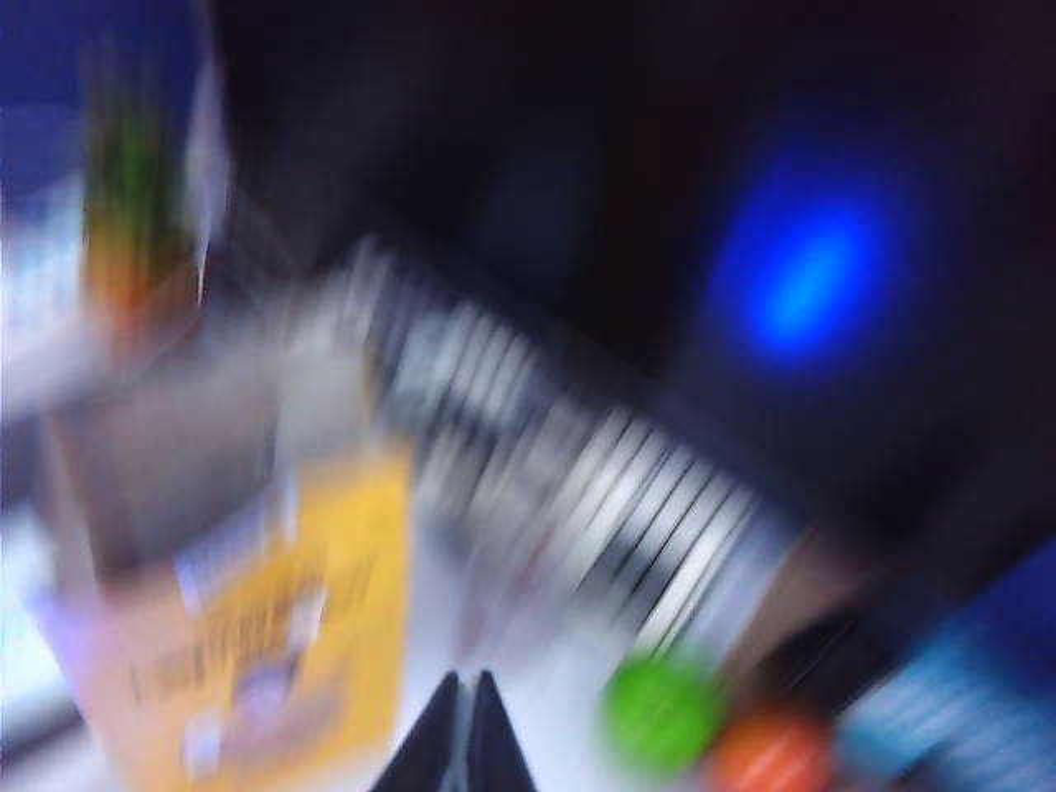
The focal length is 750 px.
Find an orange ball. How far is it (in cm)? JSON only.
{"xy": [771, 749], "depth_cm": 48.9}
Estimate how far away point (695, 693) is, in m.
0.497
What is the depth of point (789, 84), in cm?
33.0
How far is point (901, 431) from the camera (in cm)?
40.7
